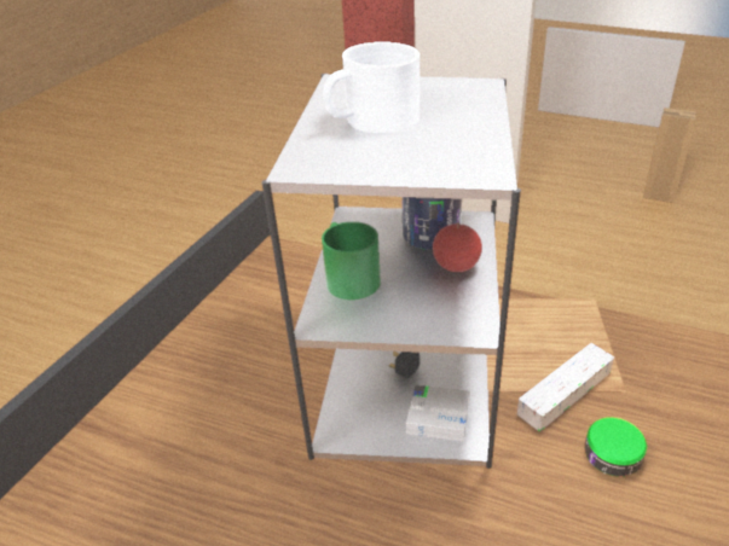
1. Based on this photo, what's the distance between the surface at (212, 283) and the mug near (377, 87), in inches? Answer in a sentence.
The straight-line distance between the surface at (212, 283) and the mug near (377, 87) is 26.4 inches.
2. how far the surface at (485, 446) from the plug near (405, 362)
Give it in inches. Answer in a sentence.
The actual distance between the surface at (485, 446) and the plug near (405, 362) is close to 7.3 inches.
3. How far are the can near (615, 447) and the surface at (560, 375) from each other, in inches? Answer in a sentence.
Going straight from the can near (615, 447) to the surface at (560, 375) covers 5.9 inches.
